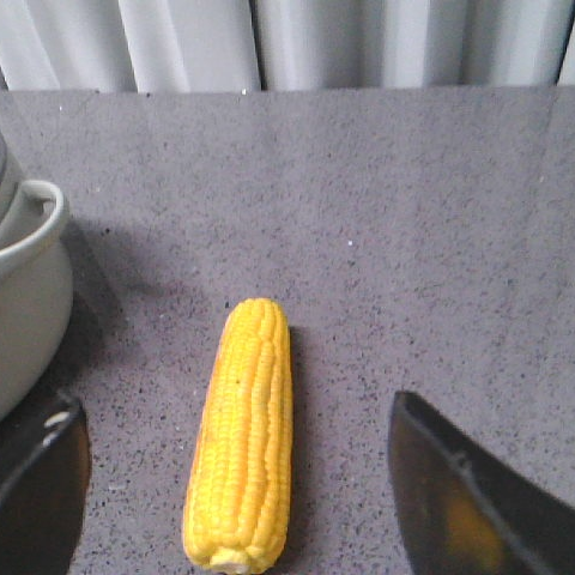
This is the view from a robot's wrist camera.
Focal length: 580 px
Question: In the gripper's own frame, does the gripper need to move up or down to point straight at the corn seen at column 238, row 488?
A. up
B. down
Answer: B. down

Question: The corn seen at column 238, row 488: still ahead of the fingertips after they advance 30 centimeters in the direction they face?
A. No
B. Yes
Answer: A. No

